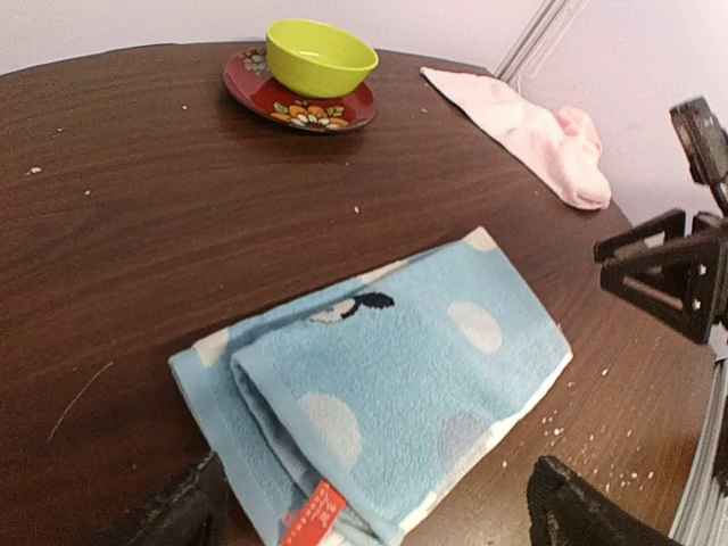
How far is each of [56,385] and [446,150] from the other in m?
0.40

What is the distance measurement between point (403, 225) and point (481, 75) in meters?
0.50

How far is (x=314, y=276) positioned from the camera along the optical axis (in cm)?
24.4

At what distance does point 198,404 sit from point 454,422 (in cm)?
13.8

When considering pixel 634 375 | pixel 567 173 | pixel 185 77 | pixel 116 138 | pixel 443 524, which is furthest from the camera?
pixel 567 173

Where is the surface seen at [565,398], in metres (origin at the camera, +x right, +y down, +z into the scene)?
(0.155, 0.093, 0.274)

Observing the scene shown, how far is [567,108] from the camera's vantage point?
1.779 ft

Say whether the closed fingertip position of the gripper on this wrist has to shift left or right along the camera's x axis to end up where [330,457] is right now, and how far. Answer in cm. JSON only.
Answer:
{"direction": "left", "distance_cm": 2.1}

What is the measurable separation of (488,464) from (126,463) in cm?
20.7

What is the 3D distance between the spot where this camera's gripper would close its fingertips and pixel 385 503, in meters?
0.09

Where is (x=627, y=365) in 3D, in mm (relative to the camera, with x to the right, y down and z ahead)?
(265, 85, 335)

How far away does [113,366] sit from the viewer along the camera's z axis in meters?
0.16

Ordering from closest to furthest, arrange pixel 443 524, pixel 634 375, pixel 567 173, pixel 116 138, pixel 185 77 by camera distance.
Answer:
pixel 443 524 < pixel 116 138 < pixel 185 77 < pixel 634 375 < pixel 567 173

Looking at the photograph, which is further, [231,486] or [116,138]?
[116,138]

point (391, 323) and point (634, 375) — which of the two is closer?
point (391, 323)

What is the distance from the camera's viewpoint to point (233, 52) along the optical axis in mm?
357

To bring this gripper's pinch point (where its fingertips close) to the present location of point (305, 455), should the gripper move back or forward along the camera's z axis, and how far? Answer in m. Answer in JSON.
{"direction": "forward", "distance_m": 0.066}

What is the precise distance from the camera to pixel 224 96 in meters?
0.31

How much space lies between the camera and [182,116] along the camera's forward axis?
0.27m

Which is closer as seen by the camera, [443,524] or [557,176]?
[443,524]

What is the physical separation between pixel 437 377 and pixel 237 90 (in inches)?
11.06

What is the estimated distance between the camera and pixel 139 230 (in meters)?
0.21

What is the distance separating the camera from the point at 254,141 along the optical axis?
0.949ft

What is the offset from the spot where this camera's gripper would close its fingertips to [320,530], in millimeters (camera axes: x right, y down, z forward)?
(-25, 56, 51)

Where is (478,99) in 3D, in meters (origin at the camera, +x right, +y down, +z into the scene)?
(0.160, -0.282, 0.525)

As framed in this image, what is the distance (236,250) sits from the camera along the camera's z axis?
23.0 centimetres

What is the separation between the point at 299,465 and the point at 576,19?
822mm
